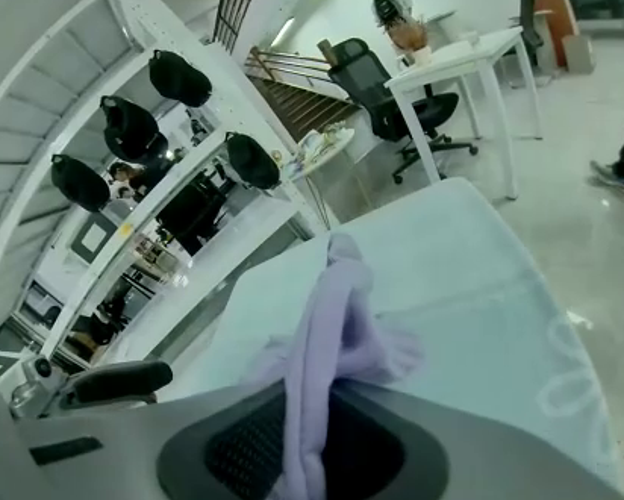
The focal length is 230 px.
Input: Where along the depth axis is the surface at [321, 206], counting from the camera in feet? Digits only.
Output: 4.8
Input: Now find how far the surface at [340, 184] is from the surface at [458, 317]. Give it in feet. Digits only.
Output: 5.5
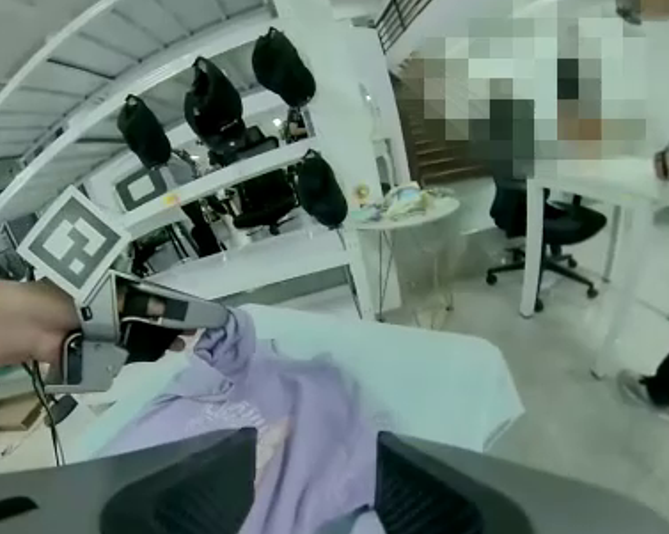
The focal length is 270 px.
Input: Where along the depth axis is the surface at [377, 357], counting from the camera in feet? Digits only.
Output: 1.3
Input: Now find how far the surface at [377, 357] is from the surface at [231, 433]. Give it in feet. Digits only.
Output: 1.1
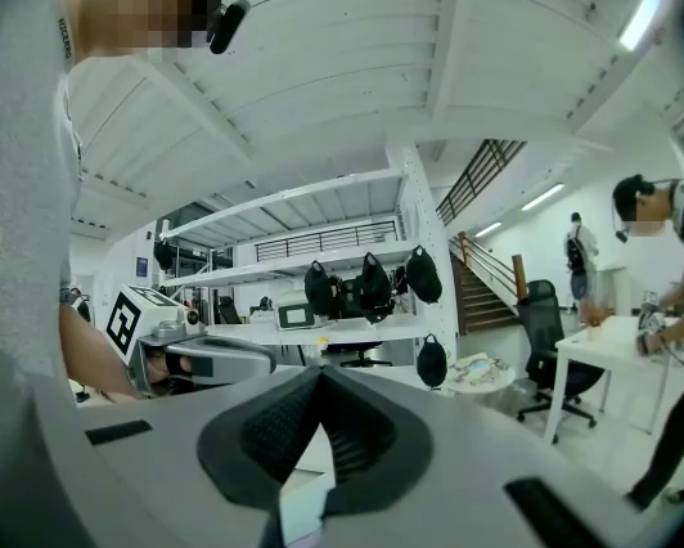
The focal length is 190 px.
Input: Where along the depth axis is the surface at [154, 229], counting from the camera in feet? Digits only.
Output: 10.8
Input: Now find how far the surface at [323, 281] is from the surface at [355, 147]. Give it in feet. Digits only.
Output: 5.1
